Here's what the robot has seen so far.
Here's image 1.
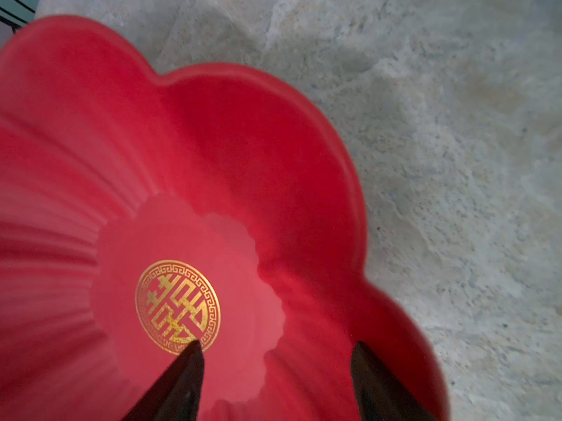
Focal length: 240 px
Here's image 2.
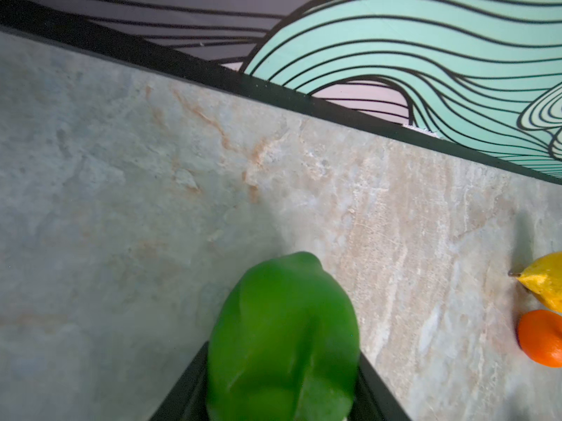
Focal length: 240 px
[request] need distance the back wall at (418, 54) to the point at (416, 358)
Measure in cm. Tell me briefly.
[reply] Looks like 18.4 centimetres.
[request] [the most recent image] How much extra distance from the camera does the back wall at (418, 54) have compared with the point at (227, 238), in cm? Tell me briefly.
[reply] That's about 4.4 centimetres.
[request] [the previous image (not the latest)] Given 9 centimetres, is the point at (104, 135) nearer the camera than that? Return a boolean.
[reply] False
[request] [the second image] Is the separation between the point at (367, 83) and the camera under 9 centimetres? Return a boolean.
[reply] False
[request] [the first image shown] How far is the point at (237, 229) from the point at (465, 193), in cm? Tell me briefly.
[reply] Best guess: 11.2 centimetres.
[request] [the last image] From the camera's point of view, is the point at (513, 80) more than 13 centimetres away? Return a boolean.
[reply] True
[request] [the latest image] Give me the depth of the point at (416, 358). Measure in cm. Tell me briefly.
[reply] Maybe 15.5 centimetres.
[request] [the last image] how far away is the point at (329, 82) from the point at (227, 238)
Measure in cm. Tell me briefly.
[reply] About 12.1 centimetres, straight-line.
